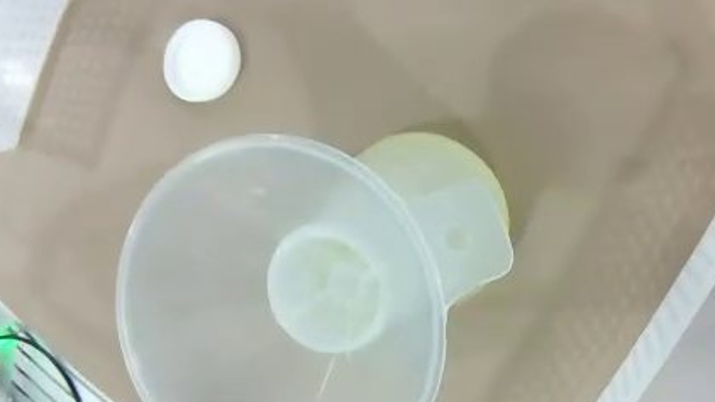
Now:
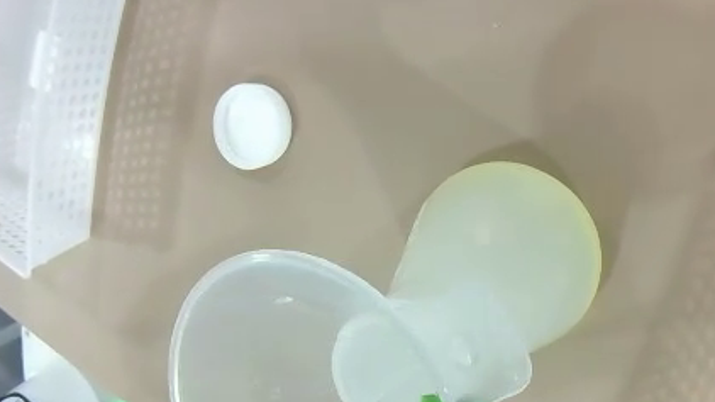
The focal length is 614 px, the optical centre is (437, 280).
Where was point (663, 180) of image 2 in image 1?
[575, 176]
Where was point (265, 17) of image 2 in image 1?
out of view
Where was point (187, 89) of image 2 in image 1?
[146, 15]
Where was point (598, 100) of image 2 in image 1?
[531, 95]
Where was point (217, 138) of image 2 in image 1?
[166, 67]
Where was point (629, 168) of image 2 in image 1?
[547, 160]
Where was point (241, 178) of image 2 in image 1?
[180, 109]
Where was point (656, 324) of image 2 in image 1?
[548, 306]
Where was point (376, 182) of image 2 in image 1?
[311, 134]
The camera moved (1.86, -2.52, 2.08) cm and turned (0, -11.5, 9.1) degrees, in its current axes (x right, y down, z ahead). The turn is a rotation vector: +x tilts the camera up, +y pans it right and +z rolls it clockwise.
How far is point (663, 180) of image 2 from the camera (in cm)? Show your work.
Match in image 1: (575, 176)
Lens distortion: too large to triangulate
Depth by eye: about 30.4 cm
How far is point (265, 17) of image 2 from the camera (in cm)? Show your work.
Match in image 1: out of view, so can't triangulate
Depth by eye: about 34.8 cm
